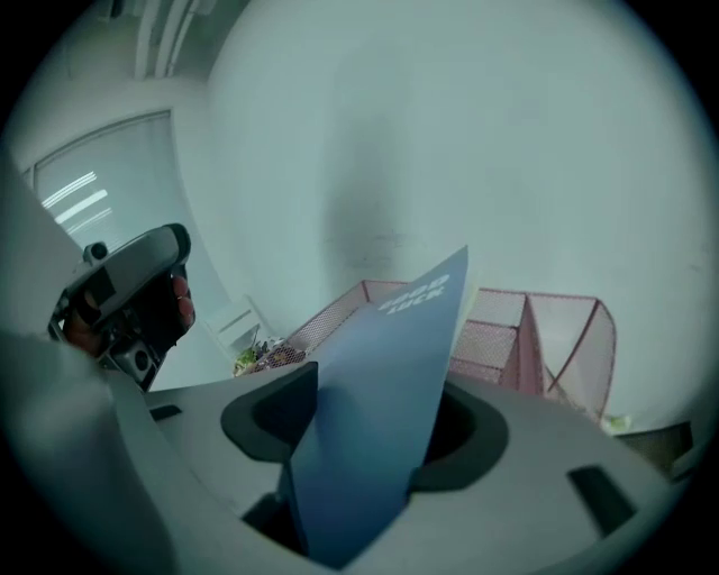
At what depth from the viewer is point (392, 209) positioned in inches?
15.35

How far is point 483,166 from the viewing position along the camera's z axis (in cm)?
24.6

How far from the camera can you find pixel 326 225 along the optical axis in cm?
50.5

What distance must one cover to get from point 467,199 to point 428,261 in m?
0.167

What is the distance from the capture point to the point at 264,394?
0.054m

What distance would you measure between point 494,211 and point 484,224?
0.109 feet

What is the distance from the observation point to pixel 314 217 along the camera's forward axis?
51.3 cm

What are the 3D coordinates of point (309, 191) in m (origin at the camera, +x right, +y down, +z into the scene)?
(-0.154, -0.286, 0.481)

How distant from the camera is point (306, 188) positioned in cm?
48.2

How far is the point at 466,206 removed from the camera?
30.1cm

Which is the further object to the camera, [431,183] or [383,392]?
[431,183]

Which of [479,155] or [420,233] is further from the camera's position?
[420,233]

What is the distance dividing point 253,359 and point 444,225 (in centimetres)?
116.9

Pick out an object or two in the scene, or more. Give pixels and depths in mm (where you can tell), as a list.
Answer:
- notebook [387,370]: 83 mm
- organizer [528,336]

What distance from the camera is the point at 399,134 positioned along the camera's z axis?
291 millimetres

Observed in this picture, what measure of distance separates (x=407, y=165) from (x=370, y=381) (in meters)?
0.404

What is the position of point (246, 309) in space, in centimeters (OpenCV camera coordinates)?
(-78.9, 18.7, 105.8)

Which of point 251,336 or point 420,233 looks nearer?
point 420,233
